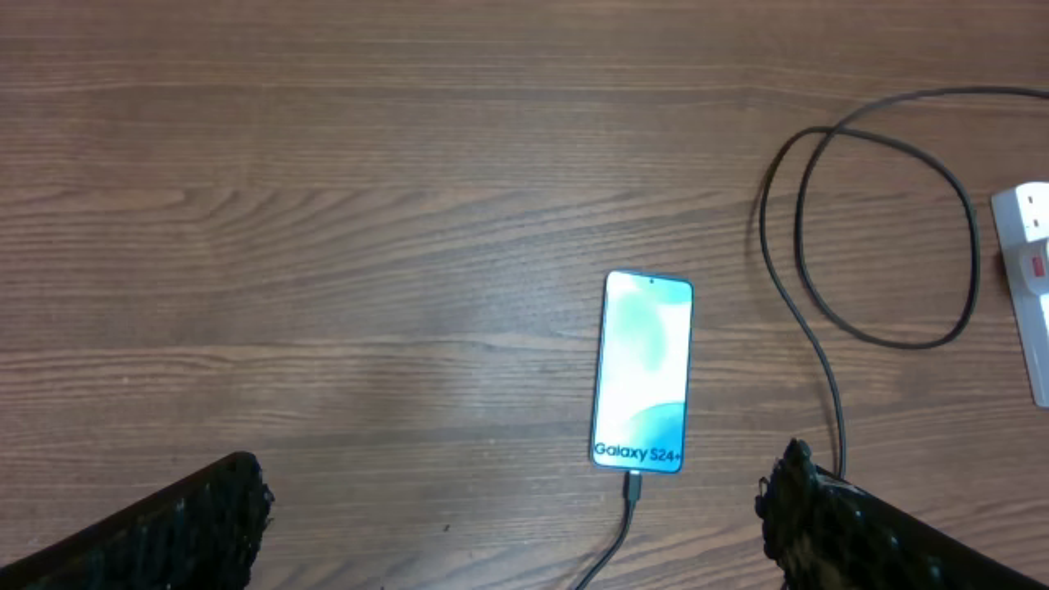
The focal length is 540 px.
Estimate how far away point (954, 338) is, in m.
0.48
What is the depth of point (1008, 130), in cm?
52.8
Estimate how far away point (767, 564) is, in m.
0.43
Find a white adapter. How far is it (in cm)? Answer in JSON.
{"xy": [1021, 204], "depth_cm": 48.6}
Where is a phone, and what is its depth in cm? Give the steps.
Pixel: (646, 322)
Edges: (635, 468), (650, 276)
Size in pixels = √((650 - 635)² + (468 - 276)²) = 193 px
Real size ≈ 15.6 cm
Distance = focal length × real size / size in pixels = 540 × 15.6 / 193 = 43.6 cm
